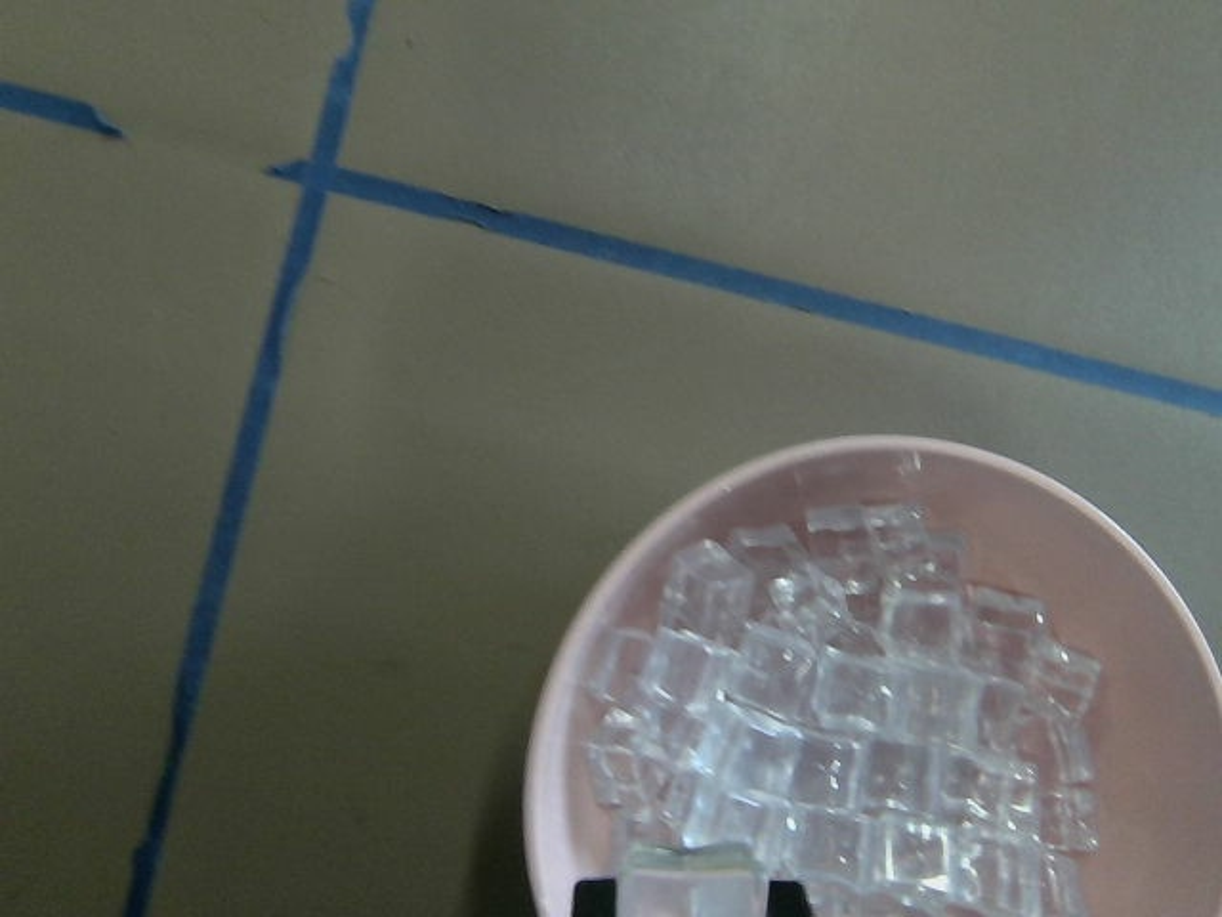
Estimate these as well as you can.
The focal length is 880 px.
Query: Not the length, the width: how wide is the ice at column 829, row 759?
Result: 20 millimeters
